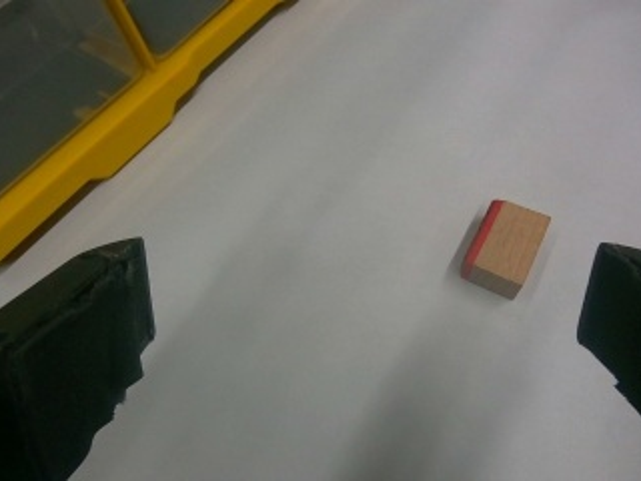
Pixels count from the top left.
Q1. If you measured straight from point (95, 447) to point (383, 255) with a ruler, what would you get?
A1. roughly 0.143 m

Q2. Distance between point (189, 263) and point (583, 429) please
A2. About 0.176 m, straight-line.

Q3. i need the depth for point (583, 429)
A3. Maybe 0.154 m.

